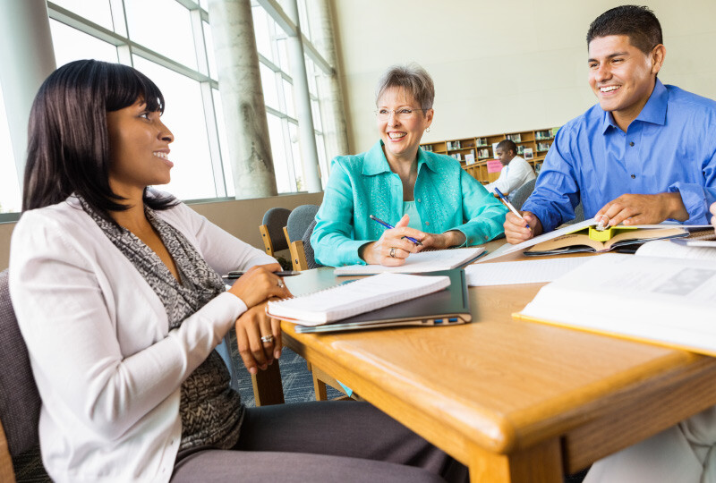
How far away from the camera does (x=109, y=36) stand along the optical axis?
15.5ft

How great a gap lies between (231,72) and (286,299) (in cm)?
597

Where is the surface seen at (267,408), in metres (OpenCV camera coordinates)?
(-0.21, 0.38, 1.16)

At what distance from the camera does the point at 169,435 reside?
879mm

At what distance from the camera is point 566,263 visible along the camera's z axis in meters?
1.09

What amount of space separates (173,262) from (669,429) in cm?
101

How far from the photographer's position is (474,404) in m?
0.44

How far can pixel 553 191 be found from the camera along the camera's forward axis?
6.83 ft

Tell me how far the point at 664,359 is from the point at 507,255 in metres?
0.87

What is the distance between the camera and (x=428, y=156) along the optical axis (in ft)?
6.73

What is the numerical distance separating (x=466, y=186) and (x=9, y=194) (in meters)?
3.01

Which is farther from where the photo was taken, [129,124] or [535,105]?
[535,105]

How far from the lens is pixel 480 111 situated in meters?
12.9

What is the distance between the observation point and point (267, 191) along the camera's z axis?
21.4ft

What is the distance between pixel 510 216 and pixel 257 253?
2.69 feet

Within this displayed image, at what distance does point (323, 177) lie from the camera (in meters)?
11.7

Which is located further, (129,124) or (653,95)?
(653,95)

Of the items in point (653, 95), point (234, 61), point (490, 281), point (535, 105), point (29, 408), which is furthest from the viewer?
point (535, 105)

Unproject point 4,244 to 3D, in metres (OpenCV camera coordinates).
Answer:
(-1.81, 0.02, 2.61)

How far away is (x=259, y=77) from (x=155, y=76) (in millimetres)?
1368

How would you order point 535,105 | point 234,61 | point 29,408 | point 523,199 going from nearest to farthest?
point 29,408, point 523,199, point 234,61, point 535,105

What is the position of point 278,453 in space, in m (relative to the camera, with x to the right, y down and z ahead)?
(-0.13, 0.35, 0.85)

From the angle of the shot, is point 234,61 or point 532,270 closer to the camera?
point 532,270
